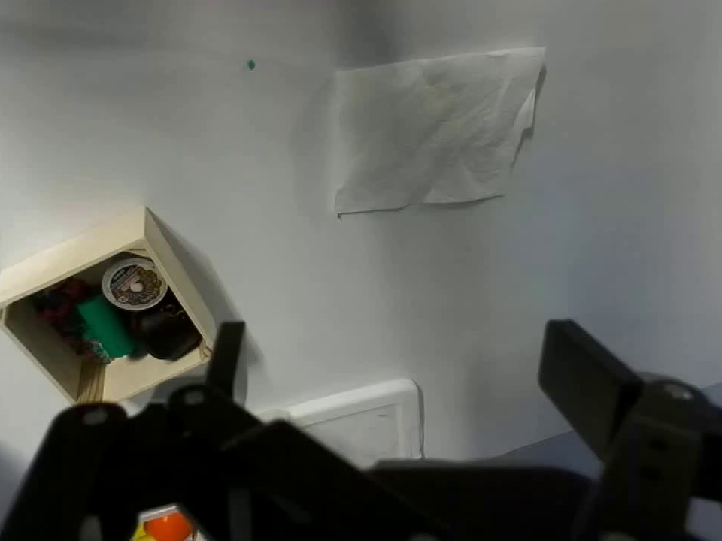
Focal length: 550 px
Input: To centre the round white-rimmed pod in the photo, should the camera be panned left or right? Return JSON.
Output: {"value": "left"}
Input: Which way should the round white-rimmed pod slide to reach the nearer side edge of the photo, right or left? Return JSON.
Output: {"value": "left"}
